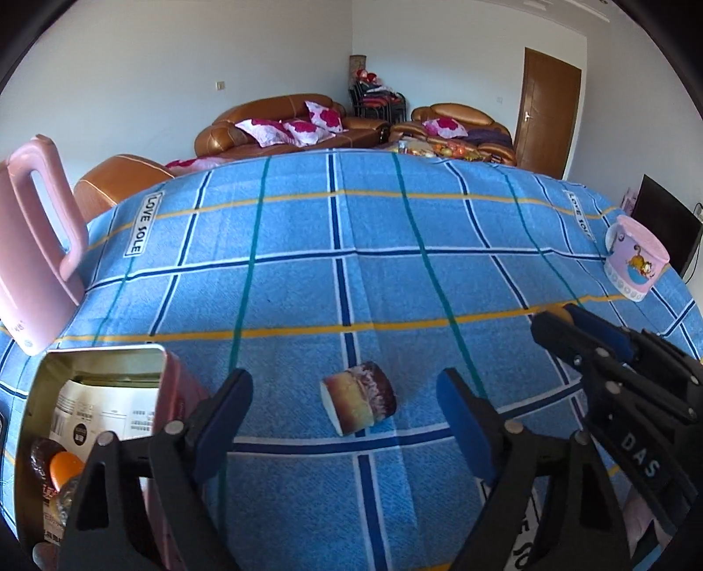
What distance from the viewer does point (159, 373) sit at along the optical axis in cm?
13.6

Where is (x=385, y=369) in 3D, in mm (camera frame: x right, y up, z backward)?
(26, -43, -162)

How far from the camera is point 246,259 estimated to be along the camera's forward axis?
0.231 meters

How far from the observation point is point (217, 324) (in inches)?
7.32

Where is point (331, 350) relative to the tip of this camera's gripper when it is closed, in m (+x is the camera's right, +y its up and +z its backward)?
(-0.008, 0.002, -0.042)

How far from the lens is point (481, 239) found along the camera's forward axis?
255 millimetres

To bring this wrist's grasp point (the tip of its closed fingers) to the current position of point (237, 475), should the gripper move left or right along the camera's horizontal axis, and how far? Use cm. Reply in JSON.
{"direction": "left", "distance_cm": 5.6}

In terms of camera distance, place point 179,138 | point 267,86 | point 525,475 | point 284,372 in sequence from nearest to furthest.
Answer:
point 525,475
point 284,372
point 179,138
point 267,86

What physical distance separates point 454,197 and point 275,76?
3.136 meters

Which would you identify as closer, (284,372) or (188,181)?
(284,372)

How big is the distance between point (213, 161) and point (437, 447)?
4.844 ft

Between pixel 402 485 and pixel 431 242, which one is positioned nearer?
pixel 402 485

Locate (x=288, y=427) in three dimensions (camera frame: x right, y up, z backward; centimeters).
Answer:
(-3.1, -7.1, -13.5)

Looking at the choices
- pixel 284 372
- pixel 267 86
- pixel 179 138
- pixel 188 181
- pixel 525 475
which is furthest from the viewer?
pixel 267 86

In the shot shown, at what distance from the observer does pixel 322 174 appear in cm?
28.0

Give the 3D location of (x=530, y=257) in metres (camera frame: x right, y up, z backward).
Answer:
(0.205, 0.047, -0.241)

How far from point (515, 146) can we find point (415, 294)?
13.942 feet

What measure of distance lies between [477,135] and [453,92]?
3.337 feet

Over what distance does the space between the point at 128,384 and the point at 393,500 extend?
0.188m

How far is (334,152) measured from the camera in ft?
0.972

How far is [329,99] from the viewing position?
268.7 centimetres

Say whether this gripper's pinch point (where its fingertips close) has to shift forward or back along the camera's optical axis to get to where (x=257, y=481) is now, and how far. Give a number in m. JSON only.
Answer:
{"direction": "back", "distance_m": 0.019}

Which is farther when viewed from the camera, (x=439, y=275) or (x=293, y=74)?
(x=293, y=74)

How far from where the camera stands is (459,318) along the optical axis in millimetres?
189

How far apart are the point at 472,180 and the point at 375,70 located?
170.08 inches

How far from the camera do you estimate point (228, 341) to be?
6.90 inches

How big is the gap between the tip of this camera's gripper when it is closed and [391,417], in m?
0.043
